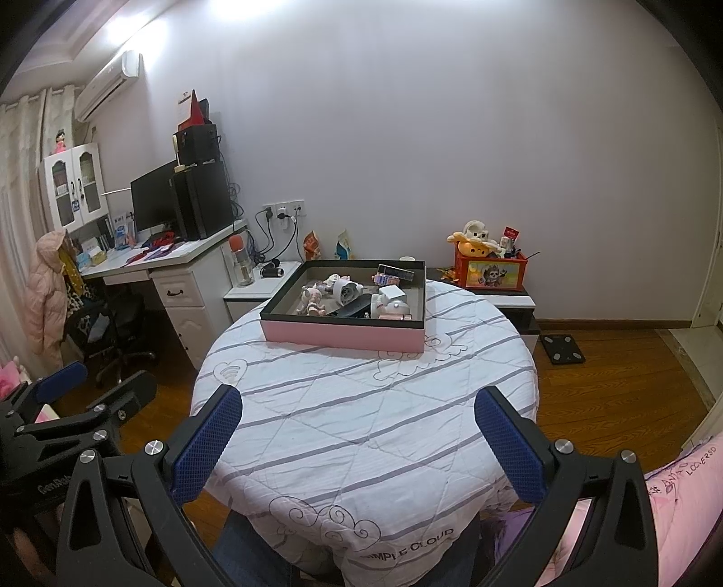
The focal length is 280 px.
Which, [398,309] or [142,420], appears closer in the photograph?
[398,309]

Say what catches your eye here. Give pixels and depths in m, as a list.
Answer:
- round table [361,420]: 0.336 m
- pink tray [346,336]: 0.450 m
- white cylinder [346,291]: 0.556 m

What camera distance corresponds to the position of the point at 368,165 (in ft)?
4.056

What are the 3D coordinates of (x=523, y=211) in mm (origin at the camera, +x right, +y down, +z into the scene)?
(866, -512, 1194)

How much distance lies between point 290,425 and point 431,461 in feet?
0.598

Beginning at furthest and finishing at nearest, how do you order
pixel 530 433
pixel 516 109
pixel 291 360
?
pixel 516 109 > pixel 291 360 > pixel 530 433

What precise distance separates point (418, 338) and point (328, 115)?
4.056 ft

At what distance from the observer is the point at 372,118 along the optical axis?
1.102m

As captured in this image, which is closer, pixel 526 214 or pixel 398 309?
pixel 398 309

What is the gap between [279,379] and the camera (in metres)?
0.410

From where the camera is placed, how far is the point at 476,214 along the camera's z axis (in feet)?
4.137

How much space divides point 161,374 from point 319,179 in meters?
1.534

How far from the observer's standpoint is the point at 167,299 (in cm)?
115.9

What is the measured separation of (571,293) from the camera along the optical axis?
135.5 cm

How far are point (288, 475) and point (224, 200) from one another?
1.435m

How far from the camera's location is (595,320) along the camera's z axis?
1.396m

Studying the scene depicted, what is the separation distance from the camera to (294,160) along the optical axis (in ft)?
4.151

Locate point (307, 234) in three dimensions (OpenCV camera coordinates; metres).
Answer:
(-0.264, -0.414, 1.475)
